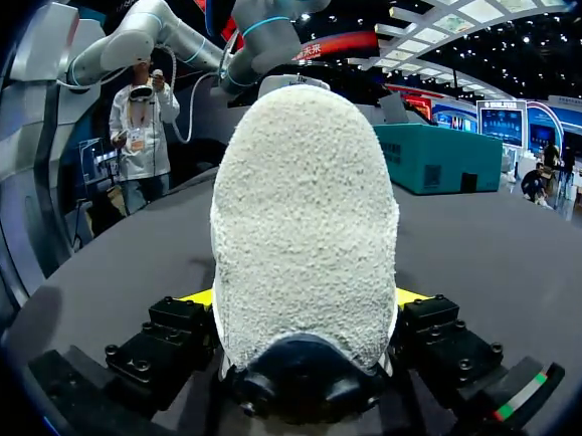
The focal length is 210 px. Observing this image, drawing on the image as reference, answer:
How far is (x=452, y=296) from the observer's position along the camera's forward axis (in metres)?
0.13

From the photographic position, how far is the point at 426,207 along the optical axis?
30.6 cm

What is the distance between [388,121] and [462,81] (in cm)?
710.4

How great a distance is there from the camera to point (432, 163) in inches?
13.28

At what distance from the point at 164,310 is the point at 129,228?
0.35m

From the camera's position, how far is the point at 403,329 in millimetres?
70

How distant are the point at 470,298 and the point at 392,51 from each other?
276.15 inches

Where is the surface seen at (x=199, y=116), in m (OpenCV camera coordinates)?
(-1.159, -1.253, 2.272)

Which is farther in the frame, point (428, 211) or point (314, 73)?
point (314, 73)

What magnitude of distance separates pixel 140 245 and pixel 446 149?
21.93 inches

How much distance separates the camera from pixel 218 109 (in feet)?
7.46

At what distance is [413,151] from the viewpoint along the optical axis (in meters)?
0.35

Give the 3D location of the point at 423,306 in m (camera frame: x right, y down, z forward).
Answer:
(0.053, 0.037, 0.069)

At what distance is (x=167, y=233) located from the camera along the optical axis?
0.28 m

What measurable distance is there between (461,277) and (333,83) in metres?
2.70

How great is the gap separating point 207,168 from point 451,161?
2.57 m

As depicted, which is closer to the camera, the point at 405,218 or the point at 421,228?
the point at 421,228

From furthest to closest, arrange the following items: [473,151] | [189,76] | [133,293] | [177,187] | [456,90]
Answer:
[456,90] > [189,76] > [177,187] > [473,151] > [133,293]

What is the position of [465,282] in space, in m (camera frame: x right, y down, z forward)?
(0.153, 0.060, 0.136)

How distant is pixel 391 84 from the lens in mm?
4770

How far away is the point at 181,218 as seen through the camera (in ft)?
1.12

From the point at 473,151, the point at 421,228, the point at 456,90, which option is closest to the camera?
the point at 421,228

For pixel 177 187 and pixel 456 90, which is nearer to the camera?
pixel 177 187
